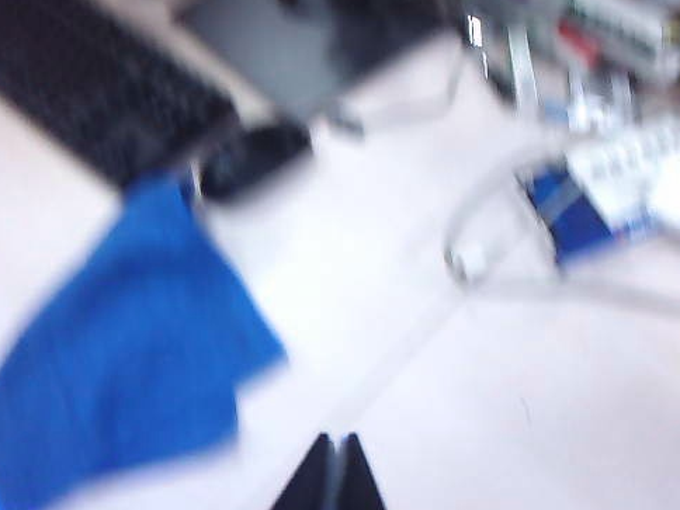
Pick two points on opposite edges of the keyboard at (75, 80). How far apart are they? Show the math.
Actual size ≈ 13.1 cm
Edge pixels: (40, 125), (119, 24)
Apparent size = √((119 − 40)² + (125 − 24)²) = 128 px
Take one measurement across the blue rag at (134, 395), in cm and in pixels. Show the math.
Actual size ≈ 16.9 cm
Edge pixels: (35, 319), (202, 447)
Apparent size = √((202 − 35)² + (447 − 319)²) = 210 px
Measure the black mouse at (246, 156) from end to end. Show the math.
Actual size ≈ 10.4 cm
Edge pixels: (200, 185), (296, 125)
Apparent size = √((296 − 200)² + (185 − 125)²) = 113 px
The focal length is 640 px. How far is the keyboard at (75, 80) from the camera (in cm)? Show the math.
Distance = focal length × actual size / apparent size = 640 × 13.1 / 128 = 65.5 cm
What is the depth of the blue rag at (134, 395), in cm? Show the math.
Distance = focal length × actual size / apparent size = 640 × 16.9 / 210 = 51.5 cm
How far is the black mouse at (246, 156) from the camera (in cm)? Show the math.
Distance = focal length × actual size / apparent size = 640 × 10.4 / 113 = 58.9 cm
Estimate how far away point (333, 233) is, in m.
0.569
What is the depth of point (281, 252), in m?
0.559
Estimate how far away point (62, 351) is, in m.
0.498
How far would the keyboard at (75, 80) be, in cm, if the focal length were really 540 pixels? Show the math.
Distance = focal length × actual size / apparent size = 540 × 13.1 / 128 = 55.3 cm
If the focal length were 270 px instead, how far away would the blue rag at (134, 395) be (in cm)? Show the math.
Distance = focal length × actual size / apparent size = 270 × 16.9 / 210 = 21.7 cm
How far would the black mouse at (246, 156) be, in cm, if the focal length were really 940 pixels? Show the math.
Distance = focal length × actual size / apparent size = 940 × 10.4 / 113 = 86.5 cm
